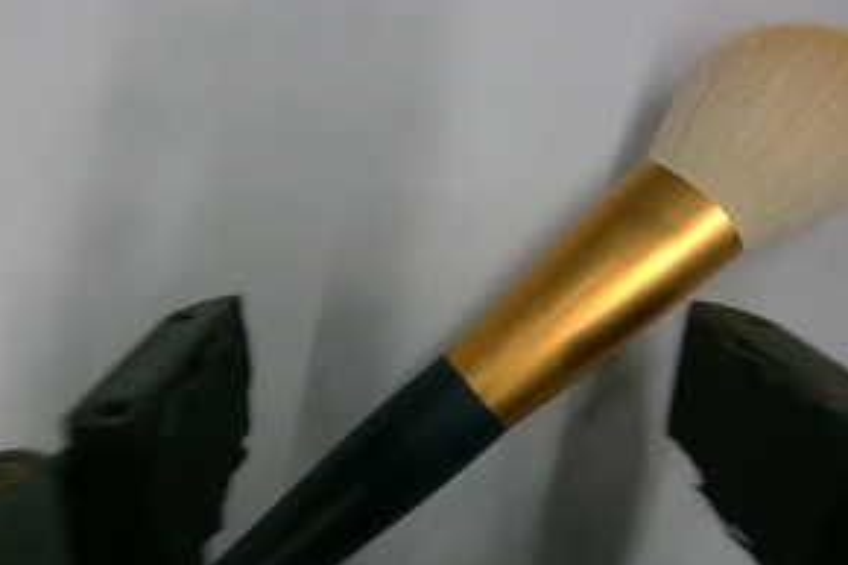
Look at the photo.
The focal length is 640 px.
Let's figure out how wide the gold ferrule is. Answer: Around 1.8 centimeters, I'd say.
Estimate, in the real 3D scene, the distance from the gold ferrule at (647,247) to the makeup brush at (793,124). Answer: Somewhere around 2.6 centimeters.
